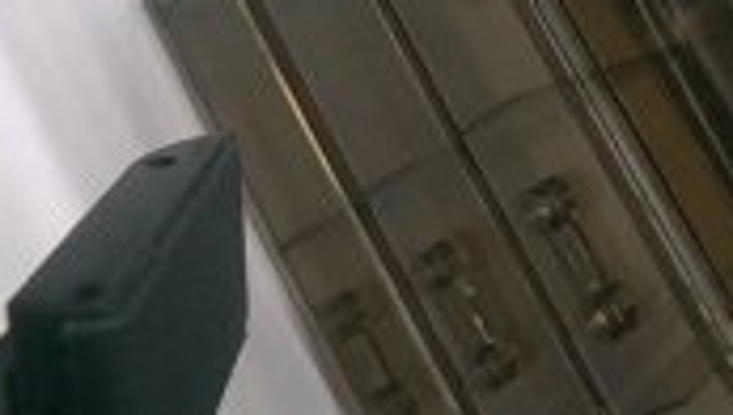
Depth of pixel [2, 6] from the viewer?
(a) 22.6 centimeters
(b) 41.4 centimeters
(a) 22.6 centimeters

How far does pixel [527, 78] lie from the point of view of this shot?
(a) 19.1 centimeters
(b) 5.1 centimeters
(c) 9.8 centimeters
(a) 19.1 centimeters

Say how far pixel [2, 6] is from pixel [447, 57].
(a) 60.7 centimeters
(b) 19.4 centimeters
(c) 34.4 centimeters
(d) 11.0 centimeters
(d) 11.0 centimeters

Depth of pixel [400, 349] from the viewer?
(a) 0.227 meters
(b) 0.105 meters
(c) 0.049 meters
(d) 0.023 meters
(a) 0.227 meters

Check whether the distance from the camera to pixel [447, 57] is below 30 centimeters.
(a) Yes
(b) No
(a) Yes

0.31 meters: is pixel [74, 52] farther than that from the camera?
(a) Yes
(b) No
(b) No

